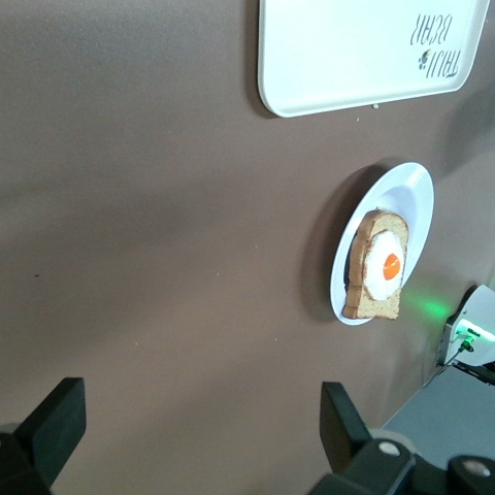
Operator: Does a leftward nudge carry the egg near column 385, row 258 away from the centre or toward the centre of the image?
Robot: toward the centre
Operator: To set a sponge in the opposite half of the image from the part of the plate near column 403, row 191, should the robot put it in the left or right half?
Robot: left
